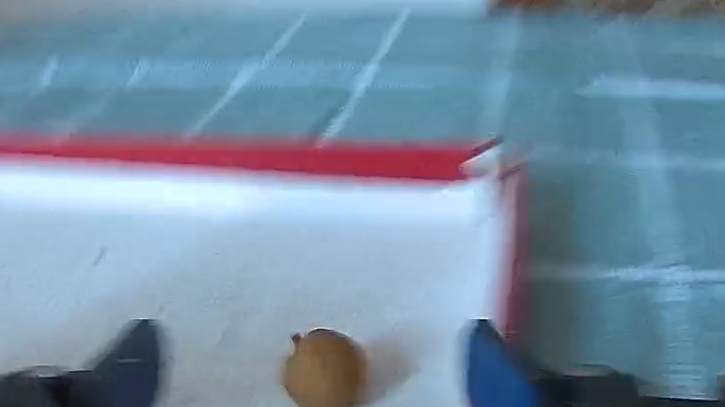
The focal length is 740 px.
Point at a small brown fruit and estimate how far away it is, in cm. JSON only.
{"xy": [325, 370], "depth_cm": 22.2}
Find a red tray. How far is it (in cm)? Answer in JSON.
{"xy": [125, 151], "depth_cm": 36.5}
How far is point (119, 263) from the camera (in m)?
0.32
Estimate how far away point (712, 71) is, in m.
0.46
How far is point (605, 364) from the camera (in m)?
0.23
